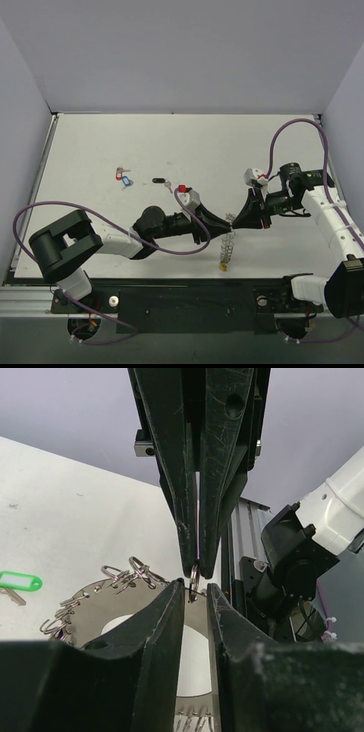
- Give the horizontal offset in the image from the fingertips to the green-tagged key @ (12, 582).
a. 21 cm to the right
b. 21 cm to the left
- b
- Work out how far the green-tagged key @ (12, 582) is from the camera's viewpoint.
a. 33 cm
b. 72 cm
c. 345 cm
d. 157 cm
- a
